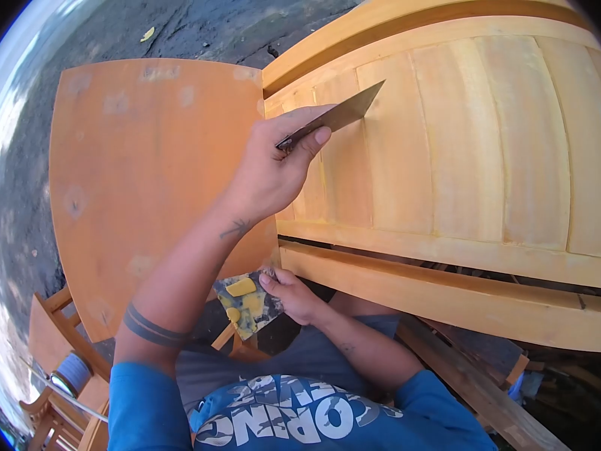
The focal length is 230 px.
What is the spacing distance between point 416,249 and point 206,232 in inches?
8.32

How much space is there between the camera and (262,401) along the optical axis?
235mm

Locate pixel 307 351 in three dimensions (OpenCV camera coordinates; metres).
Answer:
(0.014, 0.239, 0.396)

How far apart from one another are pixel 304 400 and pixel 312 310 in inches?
5.34

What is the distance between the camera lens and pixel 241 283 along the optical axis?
33.7 centimetres

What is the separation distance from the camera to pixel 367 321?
14.03 inches

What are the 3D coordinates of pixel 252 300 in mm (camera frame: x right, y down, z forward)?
(-75, 118, 347)

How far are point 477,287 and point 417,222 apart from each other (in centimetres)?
9.9

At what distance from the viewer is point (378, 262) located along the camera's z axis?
0.981 feet

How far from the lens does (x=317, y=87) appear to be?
0.286m

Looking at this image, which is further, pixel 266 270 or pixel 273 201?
pixel 266 270

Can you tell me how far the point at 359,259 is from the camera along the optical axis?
320 millimetres

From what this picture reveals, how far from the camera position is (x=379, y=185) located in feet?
0.813

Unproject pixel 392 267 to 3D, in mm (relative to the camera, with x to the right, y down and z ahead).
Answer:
(118, 53, 275)

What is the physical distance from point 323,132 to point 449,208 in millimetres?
140

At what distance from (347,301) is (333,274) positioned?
11.4cm

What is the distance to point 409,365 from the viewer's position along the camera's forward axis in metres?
0.295

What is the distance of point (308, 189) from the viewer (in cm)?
34.5

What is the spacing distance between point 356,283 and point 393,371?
0.569 feet
